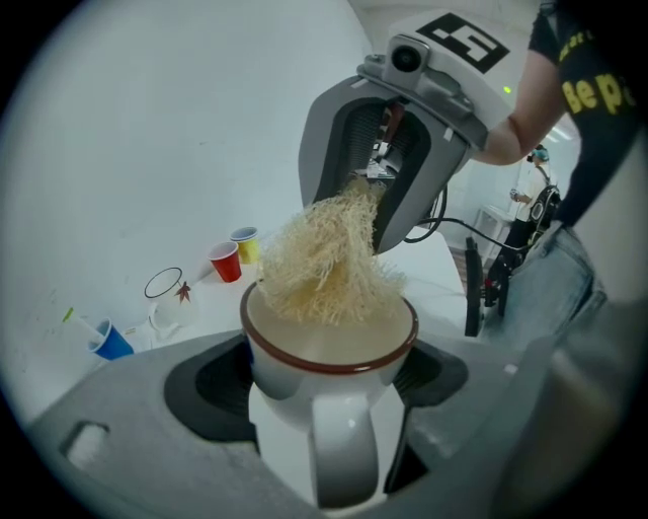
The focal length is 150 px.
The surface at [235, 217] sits 15.7 inches from the camera.
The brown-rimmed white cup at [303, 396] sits 2.5 inches from the camera.
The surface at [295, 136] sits 19.9 inches from the camera.
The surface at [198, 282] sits 12.9 inches from the camera.
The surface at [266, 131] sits 15.3 inches from the camera.
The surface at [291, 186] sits 22.9 inches from the camera.
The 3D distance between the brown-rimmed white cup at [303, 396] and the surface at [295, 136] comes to 28.0 inches.
